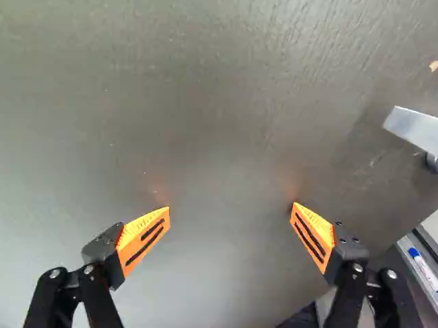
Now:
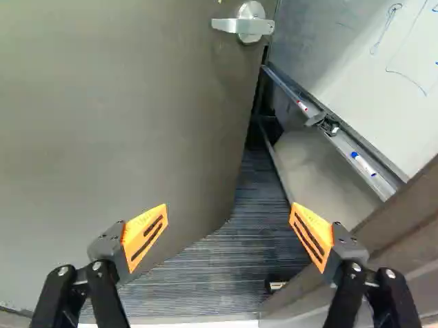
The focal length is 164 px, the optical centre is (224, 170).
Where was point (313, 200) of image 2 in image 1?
hidden
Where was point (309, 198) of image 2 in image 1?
hidden
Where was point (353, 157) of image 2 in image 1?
[412, 256]
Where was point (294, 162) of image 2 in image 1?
hidden
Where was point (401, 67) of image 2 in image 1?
out of view
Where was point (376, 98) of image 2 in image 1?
out of view
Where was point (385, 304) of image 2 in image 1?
on the gripper
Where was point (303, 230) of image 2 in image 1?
on the gripper
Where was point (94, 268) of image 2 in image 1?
on the gripper
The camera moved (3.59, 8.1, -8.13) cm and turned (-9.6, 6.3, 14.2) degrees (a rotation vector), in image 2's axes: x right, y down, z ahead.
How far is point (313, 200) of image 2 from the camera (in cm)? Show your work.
Same point in image 1: hidden, so can't triangulate
Depth ≈ 106.3 cm
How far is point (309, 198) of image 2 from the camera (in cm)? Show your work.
Same point in image 1: hidden, so can't triangulate
Depth ≈ 110.2 cm
